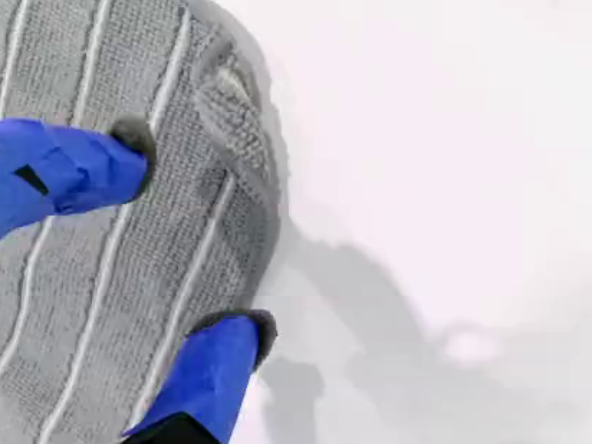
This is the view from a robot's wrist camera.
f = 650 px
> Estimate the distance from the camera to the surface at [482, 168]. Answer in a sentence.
The surface at [482, 168] appears at a camera distance of 0.154 metres.
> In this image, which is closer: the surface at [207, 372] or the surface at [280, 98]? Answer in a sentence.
Looking at the surface at [207, 372] and the surface at [280, 98], what sits nearer the lens is the surface at [207, 372].
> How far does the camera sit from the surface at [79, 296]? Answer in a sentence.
The surface at [79, 296] sits 0.204 metres from the camera.
